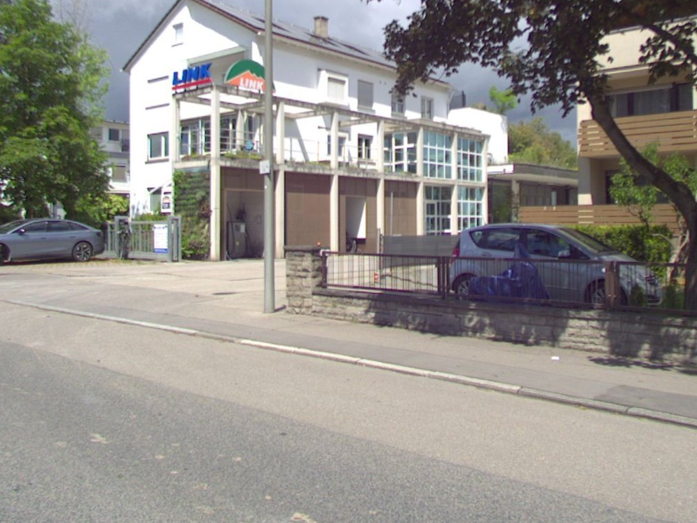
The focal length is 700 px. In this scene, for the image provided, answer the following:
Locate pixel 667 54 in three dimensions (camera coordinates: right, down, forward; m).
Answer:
(4.22, -2.65, 9.06)

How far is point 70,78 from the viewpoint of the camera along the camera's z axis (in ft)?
101

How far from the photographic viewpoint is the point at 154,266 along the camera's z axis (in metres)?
24.5

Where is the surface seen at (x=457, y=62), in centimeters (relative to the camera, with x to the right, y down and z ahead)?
(175, -313, 1108)

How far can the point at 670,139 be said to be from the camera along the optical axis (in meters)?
22.0

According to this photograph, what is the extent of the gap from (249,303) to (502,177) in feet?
99.5

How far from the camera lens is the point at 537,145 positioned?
45562mm

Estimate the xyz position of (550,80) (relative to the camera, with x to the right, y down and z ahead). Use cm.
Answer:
(248, -215, 843)

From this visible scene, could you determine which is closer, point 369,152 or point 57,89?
point 57,89

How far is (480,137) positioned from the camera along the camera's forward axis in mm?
40478

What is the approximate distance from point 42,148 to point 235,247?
813cm

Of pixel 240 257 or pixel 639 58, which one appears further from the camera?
pixel 240 257

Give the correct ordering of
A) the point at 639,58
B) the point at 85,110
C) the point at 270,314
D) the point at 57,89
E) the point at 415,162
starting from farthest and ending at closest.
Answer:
1. the point at 415,162
2. the point at 85,110
3. the point at 57,89
4. the point at 270,314
5. the point at 639,58

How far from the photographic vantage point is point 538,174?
41.1m

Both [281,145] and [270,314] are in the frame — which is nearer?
[270,314]

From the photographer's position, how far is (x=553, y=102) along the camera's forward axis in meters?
8.29

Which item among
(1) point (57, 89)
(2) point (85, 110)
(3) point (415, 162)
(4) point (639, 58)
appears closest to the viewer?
(4) point (639, 58)

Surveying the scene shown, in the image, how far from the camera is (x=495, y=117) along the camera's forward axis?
44217 millimetres

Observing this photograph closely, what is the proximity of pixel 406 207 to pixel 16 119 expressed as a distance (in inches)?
721

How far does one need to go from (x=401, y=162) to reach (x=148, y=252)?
660 inches

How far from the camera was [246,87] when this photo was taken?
26.7 meters

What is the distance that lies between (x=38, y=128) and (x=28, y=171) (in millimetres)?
2179

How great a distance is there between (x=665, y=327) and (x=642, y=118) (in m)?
15.0
